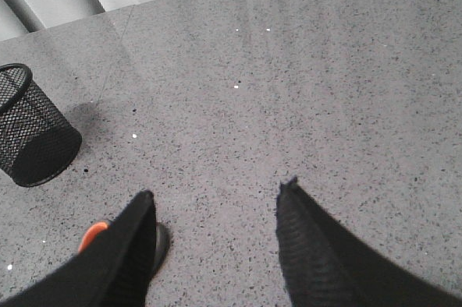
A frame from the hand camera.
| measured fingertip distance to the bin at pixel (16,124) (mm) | 299 |
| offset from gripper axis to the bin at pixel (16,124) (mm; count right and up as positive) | [-181, -63] |
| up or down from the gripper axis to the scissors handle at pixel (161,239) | down |
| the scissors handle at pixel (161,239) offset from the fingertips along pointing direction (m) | 0.148 |
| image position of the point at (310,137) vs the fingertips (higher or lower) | higher |
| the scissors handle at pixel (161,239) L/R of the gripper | left |
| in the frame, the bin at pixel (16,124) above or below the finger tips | above |
